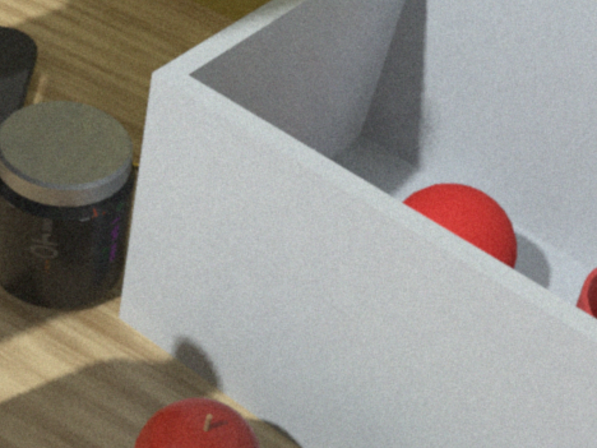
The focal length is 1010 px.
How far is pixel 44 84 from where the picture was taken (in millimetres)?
698

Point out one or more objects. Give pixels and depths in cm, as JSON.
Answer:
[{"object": "jar", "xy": [59, 203], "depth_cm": 50.0}]

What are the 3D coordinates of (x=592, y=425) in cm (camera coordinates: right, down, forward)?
(11.7, 8.0, 40.8)

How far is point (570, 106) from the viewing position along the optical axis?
0.63 meters

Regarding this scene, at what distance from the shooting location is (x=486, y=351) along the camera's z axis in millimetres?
420

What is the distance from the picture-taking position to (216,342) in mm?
523

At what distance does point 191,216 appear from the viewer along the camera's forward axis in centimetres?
48.3

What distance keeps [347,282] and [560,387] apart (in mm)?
99

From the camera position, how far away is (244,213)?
46.1 cm

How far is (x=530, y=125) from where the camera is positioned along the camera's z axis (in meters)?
0.65

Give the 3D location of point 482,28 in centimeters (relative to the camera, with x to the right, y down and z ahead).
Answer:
(11.4, -12.1, 63.2)

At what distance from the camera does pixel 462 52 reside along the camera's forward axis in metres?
0.65
